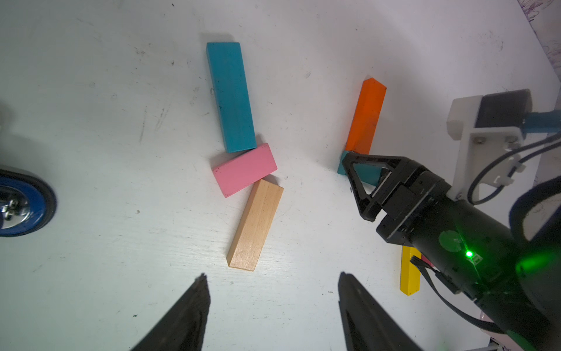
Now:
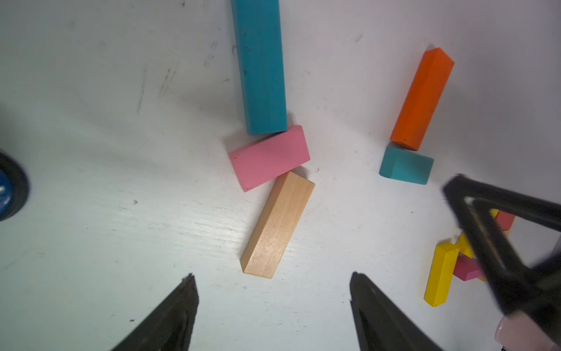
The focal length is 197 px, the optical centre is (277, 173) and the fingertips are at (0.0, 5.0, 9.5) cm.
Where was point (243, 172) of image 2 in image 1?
[224, 182]
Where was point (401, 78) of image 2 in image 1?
[347, 102]
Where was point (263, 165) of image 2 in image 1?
[239, 175]
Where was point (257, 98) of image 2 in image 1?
[231, 124]
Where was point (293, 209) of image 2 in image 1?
[267, 210]
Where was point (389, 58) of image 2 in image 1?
[335, 88]
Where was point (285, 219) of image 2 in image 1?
[260, 218]
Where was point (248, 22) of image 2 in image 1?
[220, 72]
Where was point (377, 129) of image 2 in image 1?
[333, 142]
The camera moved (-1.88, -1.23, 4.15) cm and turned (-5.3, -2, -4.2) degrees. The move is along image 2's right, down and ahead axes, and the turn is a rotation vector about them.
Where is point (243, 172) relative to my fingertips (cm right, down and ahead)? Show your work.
Same point in image 1: (224, 182)
Lens distortion: small
With the camera's turn undone = (224, 182) rotated by (5.3, 2, 4.2) degrees = (231, 160)
Shift in x = 231 - 243 = -12 px
Pixels from centre = 231 - 277 = -46 px
Depth = (focal length · move right - pixels from centre · move ahead) / shift = (197 · (-1.88) - (-46) · 4.15) / (-12) = (-370.36 - (-190.9)) / (-12) = -179.46 / (-12) = 15.0 cm
Right of the camera = (x - centre x) · depth / focal length = (243 - 277) · 15.0 / 197 = -2.6 cm
Down from the camera = (y - centre y) · depth / focal length = (172 - 173) · 15.0 / 197 = -0.1 cm
Offset = (right, down, depth) - fingertips = (-2.6, -0.1, 15.0) - (0.0, 5.0, 9.5) = (-2.6, -5.1, 5.5) cm
Is that point where the fingertips would close? no
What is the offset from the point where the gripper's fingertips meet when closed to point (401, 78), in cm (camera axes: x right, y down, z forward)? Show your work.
Same point in image 1: (347, 102)
Lens distortion: small
With the camera's turn undone = (347, 102) rotated by (5.3, 2, 4.2) degrees = (364, 85)
Shift in x = 364 - 401 = -37 px
Pixels from centre = 364 - 277 = 87 px
Depth = (focal length · move right - pixels from centre · move ahead) / shift = (197 · (-1.88) - 87 · 4.15) / (-37) = (-370.36 - 361.05) / (-37) = -731.41 / (-37) = 19.8 cm
Right of the camera ≈ 12.5 cm
Down from the camera ≈ -8.9 cm
Offset = (right, down, depth) - fingertips = (12.5, -8.9, 19.8) - (0.0, 5.0, 9.5) = (12.5, -13.9, 10.3) cm
Is that point where the fingertips would close? no
